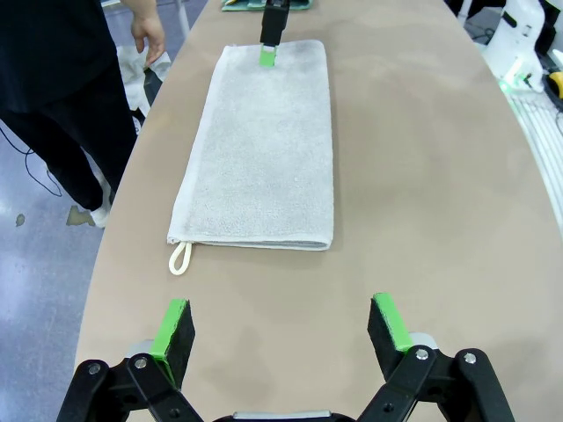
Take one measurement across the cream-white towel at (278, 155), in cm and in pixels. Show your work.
Physical size ≈ 17.8 cm
Edge pixels: (189, 159), (332, 154)
Apparent size = √((332 - 189)² + (159 - 154)²) = 143 px
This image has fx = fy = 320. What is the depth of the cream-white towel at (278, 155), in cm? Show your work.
Depth = focal length · physical size / apparent size = 320 · 17.8 / 143 = 39.8 cm
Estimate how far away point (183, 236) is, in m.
0.336
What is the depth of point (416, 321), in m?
0.287
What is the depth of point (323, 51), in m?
0.486
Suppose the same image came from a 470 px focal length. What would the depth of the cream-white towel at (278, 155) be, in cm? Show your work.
Depth = focal length · physical size / apparent size = 470 · 17.8 / 143 = 58.5 cm
